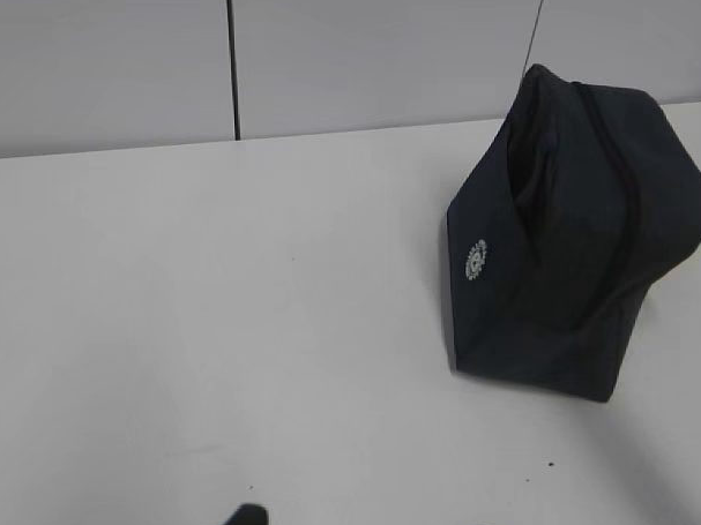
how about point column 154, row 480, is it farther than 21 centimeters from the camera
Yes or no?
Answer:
yes
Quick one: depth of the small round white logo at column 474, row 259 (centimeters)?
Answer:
About 43 centimeters from the camera.
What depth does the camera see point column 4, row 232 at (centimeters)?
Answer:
I'd say 50 centimeters.
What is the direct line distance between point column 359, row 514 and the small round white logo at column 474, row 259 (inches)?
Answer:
I get 8 inches.
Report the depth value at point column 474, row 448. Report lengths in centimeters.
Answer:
I'd say 39 centimeters.
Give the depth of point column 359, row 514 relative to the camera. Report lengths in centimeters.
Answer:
Maybe 36 centimeters.
